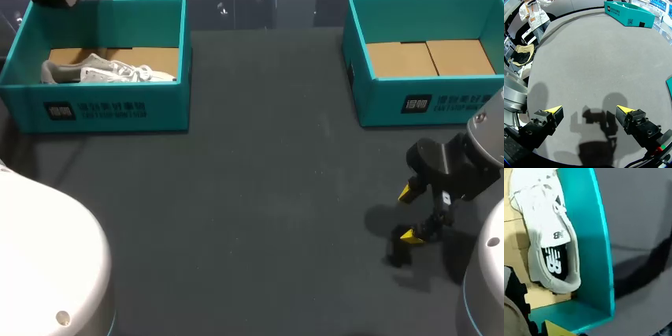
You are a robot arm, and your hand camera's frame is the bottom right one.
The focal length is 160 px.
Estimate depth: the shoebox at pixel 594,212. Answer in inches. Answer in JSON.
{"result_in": 10.6}
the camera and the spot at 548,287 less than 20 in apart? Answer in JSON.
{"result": true}
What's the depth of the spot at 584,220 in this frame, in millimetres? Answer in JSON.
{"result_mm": 301}
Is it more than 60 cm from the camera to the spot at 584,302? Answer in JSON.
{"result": false}
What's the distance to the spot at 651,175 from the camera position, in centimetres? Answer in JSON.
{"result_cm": 52.8}
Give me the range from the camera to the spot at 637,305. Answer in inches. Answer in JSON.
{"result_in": 19.7}
